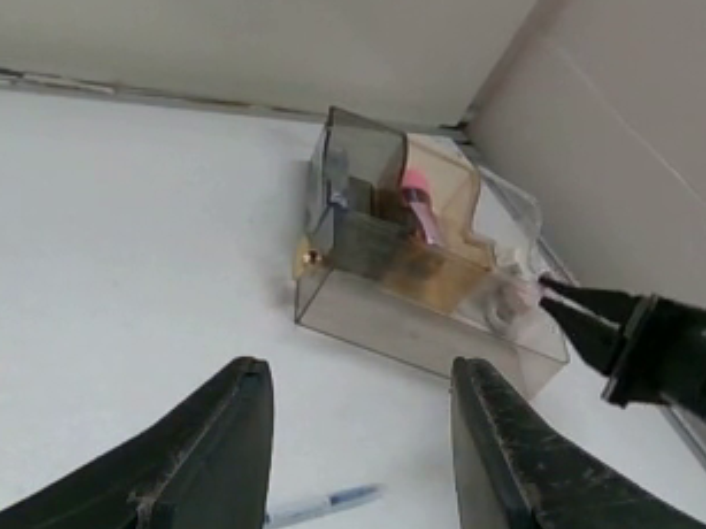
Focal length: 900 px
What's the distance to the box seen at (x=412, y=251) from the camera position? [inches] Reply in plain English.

The camera is separated from the box seen at (x=412, y=251) by 30.4 inches.

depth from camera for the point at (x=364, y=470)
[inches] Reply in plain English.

The point at (x=364, y=470) sits 24.9 inches from the camera.

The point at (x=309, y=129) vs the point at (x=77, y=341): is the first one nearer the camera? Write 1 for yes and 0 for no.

0

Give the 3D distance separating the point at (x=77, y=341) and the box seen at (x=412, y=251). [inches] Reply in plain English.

A string stretched from the point at (x=77, y=341) to the box seen at (x=412, y=251) would measure 11.8 inches.

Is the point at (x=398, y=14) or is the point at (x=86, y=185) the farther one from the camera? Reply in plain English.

Of the point at (x=398, y=14) and the point at (x=86, y=185), the more distant from the viewpoint is the point at (x=398, y=14).

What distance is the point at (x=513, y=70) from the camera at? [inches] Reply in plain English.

The point at (x=513, y=70) sits 43.1 inches from the camera.

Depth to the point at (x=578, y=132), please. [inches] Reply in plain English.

The camera is separated from the point at (x=578, y=132) by 40.4 inches.

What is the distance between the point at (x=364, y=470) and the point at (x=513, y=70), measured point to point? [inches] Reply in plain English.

A straight line from the point at (x=364, y=470) to the point at (x=513, y=70) would be 24.8 inches long.

